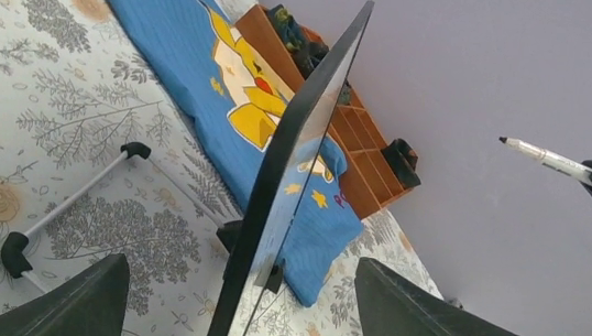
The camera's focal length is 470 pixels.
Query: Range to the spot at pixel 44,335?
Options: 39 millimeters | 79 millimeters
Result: 79 millimeters
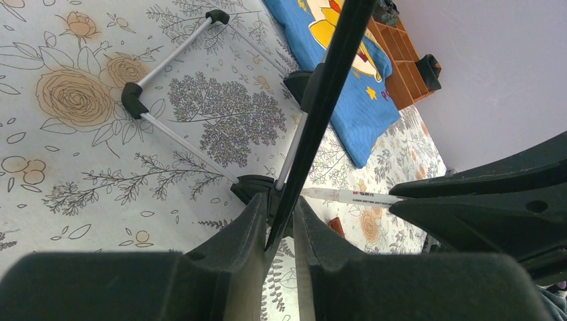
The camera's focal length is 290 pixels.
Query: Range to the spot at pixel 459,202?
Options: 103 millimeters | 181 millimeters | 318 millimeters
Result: 181 millimeters
